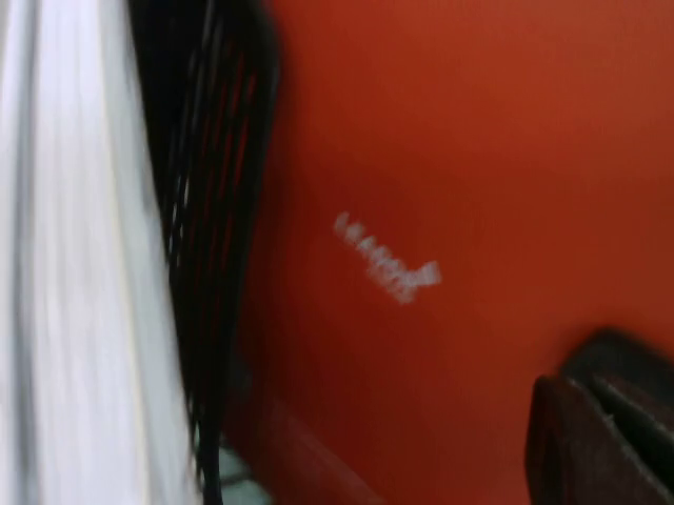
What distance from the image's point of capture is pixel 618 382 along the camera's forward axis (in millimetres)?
111

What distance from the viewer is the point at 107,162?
117 mm

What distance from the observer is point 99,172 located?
11.4 cm

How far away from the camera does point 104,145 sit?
0.120 m

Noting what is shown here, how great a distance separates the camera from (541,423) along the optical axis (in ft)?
0.355

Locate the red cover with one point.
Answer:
(474, 125)

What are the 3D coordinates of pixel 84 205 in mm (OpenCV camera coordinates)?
(-42, -9, 107)

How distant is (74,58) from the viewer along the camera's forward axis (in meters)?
0.136

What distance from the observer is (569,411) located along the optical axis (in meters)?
0.098

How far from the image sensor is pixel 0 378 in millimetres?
82

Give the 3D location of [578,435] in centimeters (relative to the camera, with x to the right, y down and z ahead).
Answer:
(3.4, 2.5, 9.1)

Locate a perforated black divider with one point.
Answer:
[212,210]

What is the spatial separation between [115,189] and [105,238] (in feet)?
0.041
